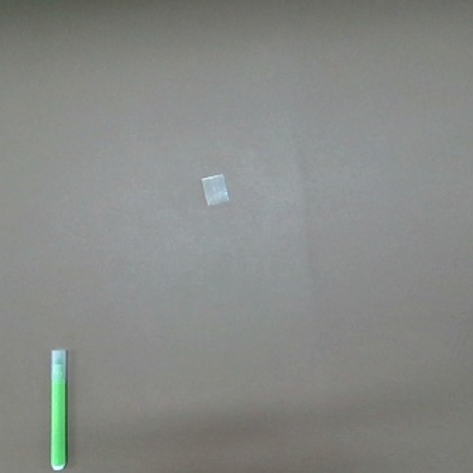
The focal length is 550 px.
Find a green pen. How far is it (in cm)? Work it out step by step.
Position in the image: (58, 410)
Edges: (59, 350), (59, 469)
Span in the image = 469 - 350 = 119 px
Actual span ≈ 12.7 cm
Distance from the camera = focal length · actual span / span in the image = 550 · 12.7 / 119 = 58.7 cm
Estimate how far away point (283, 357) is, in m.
0.572
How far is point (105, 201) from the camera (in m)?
0.571
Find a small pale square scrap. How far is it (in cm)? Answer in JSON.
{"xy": [213, 188], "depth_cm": 56.8}
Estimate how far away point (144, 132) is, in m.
0.567
